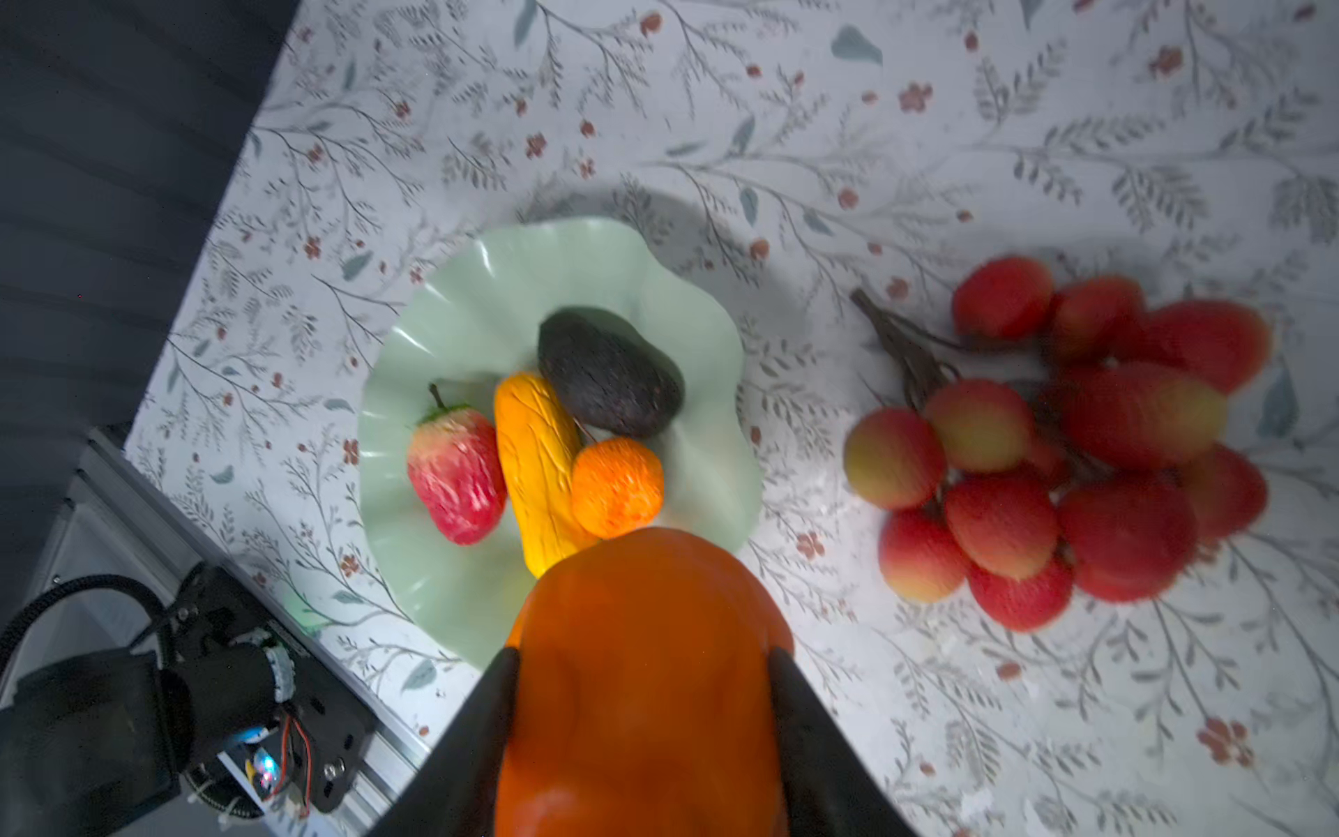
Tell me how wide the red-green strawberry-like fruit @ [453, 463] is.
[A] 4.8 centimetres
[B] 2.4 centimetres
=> [A]
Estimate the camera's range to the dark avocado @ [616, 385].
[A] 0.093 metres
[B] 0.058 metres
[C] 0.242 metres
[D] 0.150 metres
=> [C]
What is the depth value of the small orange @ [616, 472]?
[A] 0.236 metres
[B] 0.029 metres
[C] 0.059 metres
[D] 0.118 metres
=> [A]
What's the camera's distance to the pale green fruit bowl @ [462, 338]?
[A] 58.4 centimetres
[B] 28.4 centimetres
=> [B]
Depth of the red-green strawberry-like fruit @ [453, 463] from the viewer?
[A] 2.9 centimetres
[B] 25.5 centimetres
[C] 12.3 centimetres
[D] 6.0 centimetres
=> [B]
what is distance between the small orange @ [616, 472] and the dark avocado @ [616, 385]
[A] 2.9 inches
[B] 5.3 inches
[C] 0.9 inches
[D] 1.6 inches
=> [D]
